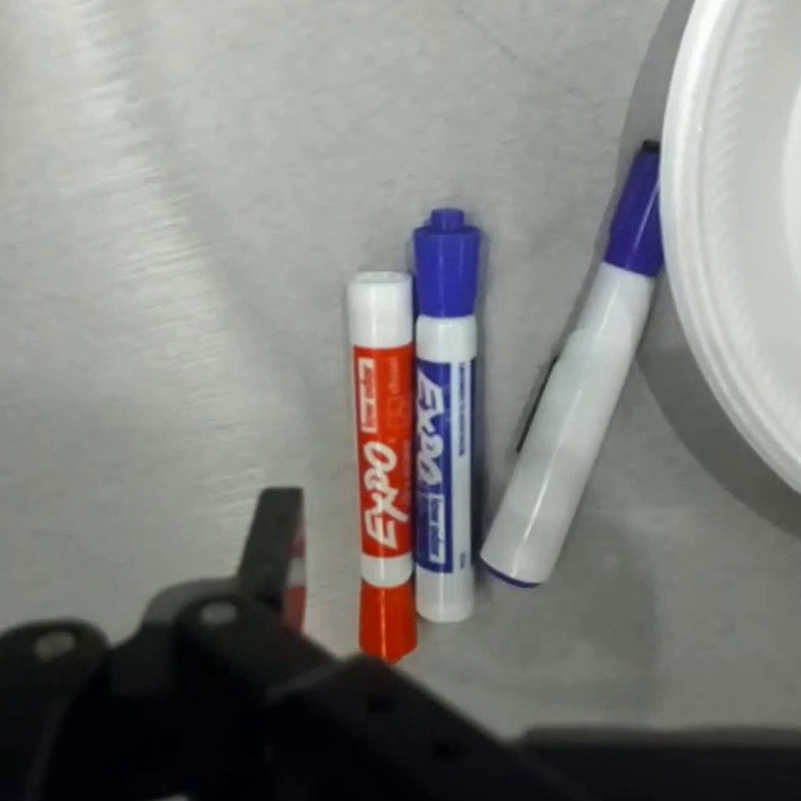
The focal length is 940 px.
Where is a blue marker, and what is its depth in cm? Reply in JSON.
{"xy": [444, 241], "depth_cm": 24.4}
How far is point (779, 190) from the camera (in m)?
0.25
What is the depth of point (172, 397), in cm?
28.4
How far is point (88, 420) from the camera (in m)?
0.29
